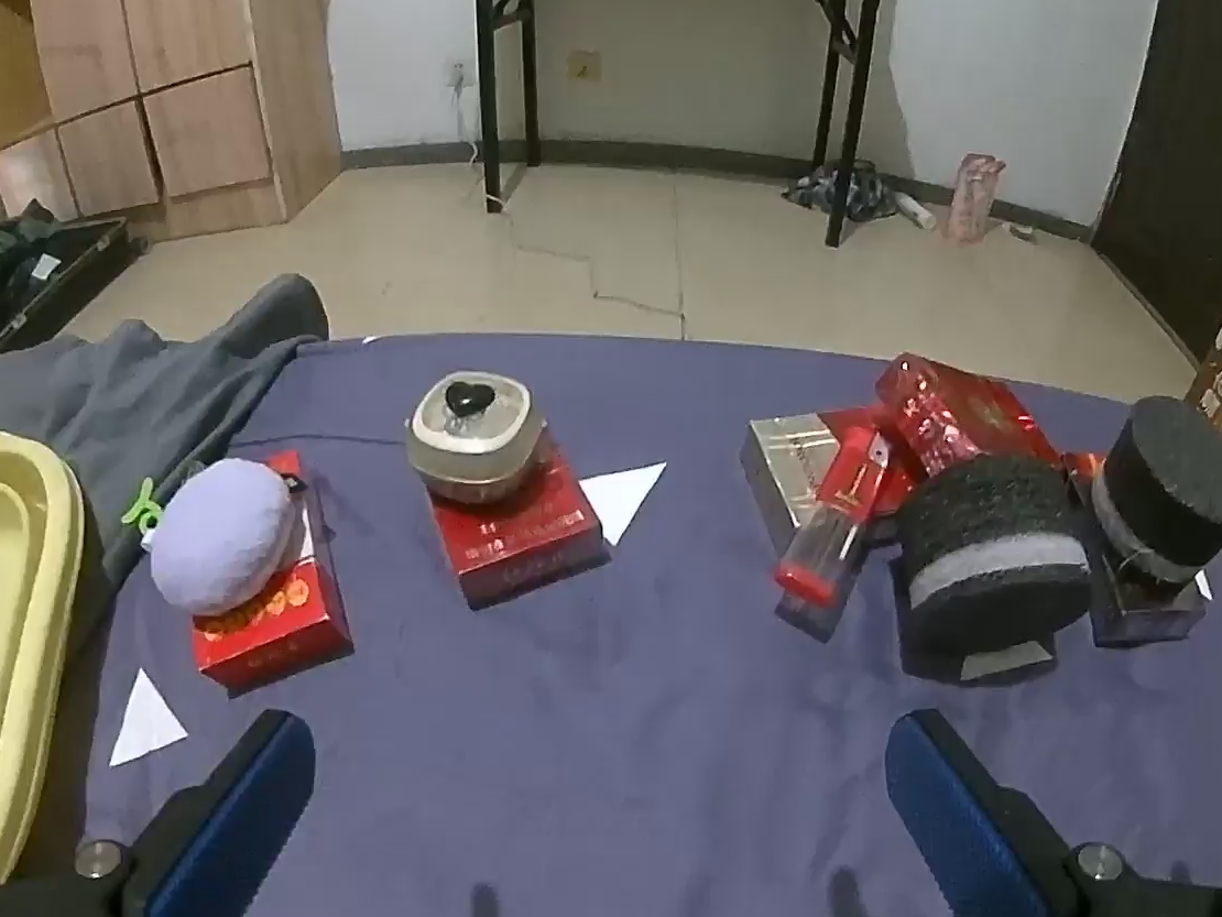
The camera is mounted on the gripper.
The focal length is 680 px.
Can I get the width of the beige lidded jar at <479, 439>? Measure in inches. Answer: Best guess: 1.7 in.
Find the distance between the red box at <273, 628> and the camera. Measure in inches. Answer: Roughly 7.5 in.
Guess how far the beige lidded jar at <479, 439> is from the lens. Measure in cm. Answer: Looks like 21.6 cm.
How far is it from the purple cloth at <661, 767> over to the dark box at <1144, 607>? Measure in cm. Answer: The distance is about 20.9 cm.
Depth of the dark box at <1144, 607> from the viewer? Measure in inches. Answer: It's about 8.2 in away.
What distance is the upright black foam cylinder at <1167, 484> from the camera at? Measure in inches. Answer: It's roughly 7.3 in from the lens.
